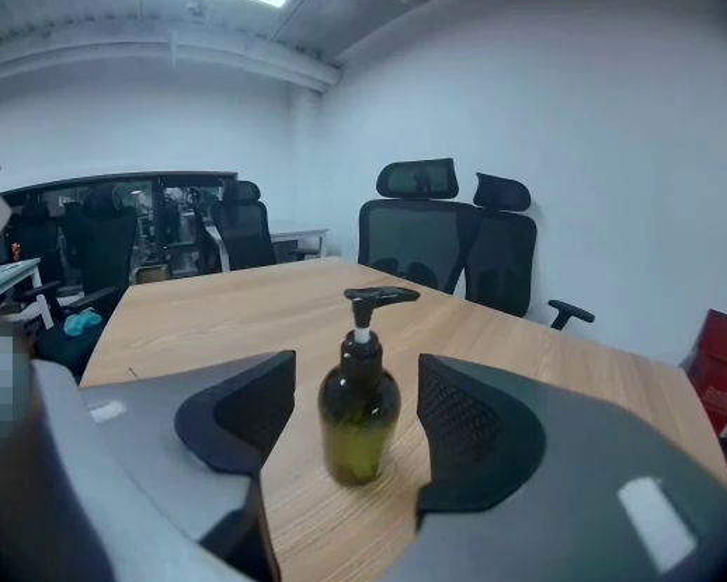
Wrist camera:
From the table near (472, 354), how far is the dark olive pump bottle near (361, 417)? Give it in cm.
27.8 centimeters
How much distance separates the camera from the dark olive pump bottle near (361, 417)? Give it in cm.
11.4 centimeters
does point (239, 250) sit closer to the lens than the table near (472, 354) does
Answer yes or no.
no
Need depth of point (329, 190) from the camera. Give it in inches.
70.7 inches
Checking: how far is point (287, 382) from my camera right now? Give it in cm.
8.6 centimeters
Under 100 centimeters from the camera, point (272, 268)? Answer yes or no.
yes
